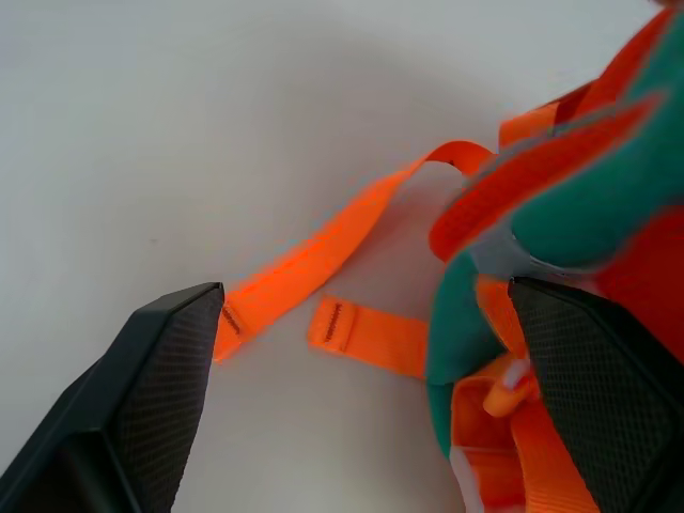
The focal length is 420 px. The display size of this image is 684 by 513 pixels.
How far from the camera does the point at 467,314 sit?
0.116 metres

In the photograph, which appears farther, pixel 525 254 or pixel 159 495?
pixel 525 254

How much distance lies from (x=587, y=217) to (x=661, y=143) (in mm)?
17

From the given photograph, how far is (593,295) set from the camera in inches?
3.02

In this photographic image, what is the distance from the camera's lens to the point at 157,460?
2.56 inches

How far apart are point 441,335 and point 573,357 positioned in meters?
0.054

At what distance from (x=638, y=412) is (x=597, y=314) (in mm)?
16

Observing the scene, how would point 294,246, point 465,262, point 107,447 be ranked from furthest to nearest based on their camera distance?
point 294,246 → point 465,262 → point 107,447

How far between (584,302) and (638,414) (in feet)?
0.066

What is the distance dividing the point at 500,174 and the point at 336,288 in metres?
0.092

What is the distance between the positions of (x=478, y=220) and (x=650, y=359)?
0.060m

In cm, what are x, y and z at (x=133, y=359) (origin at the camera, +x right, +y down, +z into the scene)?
(-3.0, 1.6, 6.3)

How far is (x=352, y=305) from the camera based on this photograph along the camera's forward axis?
174 mm

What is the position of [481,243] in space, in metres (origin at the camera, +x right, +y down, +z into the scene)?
(0.035, -0.003, 0.100)

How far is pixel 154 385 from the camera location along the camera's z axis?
0.210ft

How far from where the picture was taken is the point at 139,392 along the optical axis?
6.0cm

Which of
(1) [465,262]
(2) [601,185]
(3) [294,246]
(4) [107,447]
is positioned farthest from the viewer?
(3) [294,246]

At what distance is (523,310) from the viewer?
91 millimetres

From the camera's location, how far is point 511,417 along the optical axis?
105 millimetres

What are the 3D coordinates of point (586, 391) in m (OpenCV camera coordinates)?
(0.043, 0.023, 0.072)

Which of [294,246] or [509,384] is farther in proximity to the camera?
[294,246]

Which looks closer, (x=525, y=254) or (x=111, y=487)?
(x=111, y=487)

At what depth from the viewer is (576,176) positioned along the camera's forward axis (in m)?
0.081
